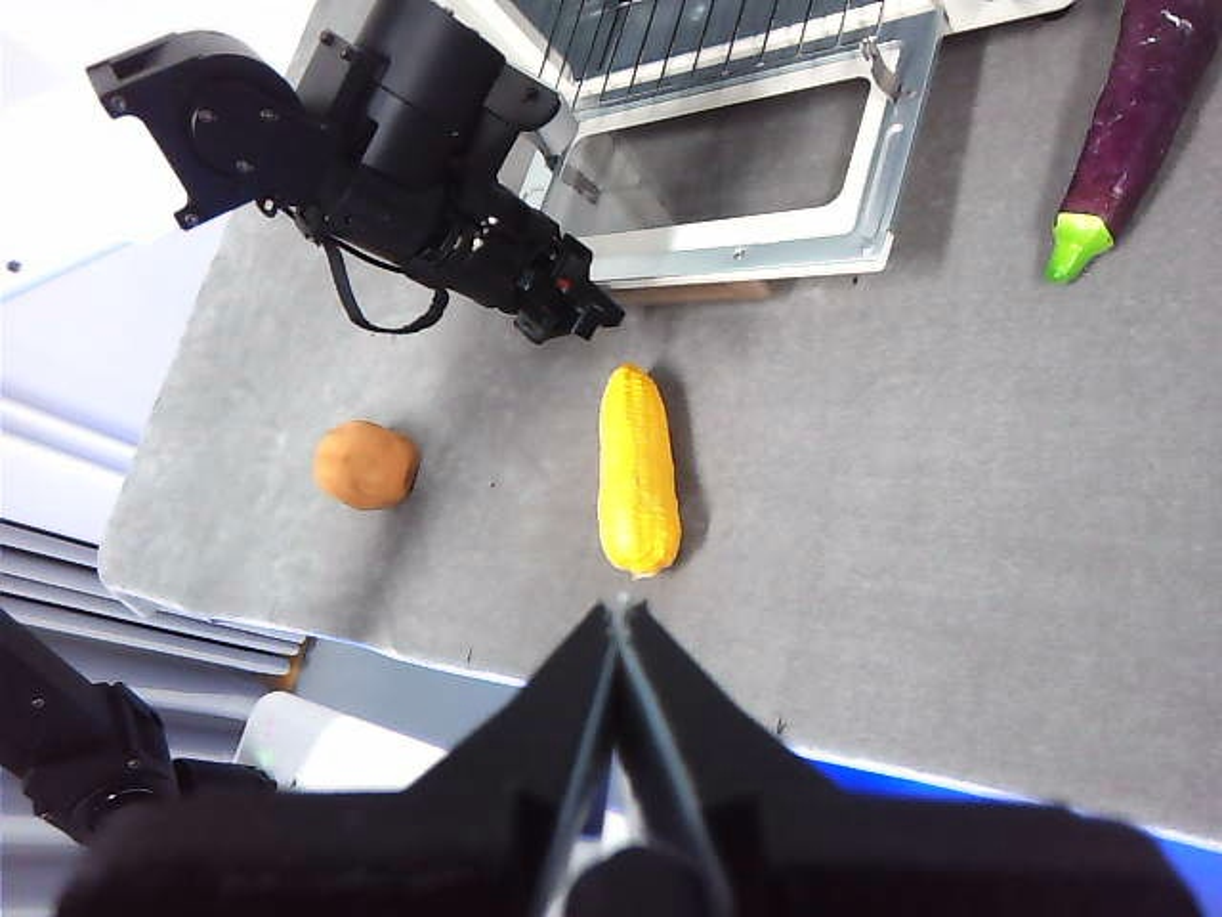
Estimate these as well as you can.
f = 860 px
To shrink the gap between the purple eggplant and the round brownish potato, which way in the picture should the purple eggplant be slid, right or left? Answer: left
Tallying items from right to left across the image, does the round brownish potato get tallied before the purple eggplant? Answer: no
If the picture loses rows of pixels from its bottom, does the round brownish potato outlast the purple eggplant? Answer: no
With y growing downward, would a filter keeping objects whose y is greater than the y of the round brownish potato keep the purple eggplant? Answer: no
